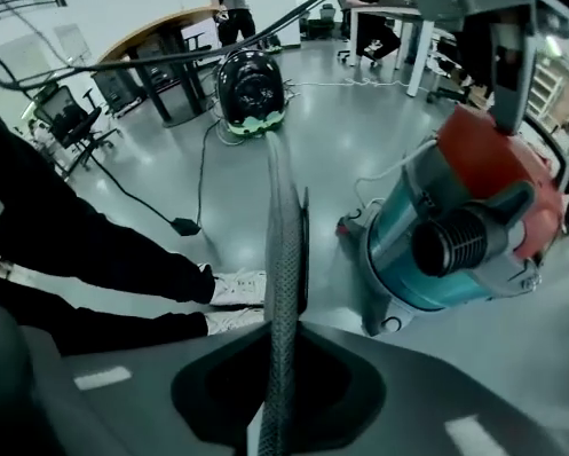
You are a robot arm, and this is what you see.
Of pixel (x=237, y=288) and the black round machine at pixel (x=250, y=87), nearest the camera position is pixel (x=237, y=288).
Checking pixel (x=423, y=116) against pixel (x=322, y=212), the farther from the camera turns out to be pixel (x=423, y=116).
Measured in 3D, the distance from pixel (x=310, y=171) to the black round machine at pixel (x=250, y=87) is 42.0 cm.
Weighing pixel (x=207, y=248) against pixel (x=310, y=171) for camera distance, the nearer is pixel (x=207, y=248).
The z-distance from the camera to pixel (x=163, y=108) is 112.9 cm.
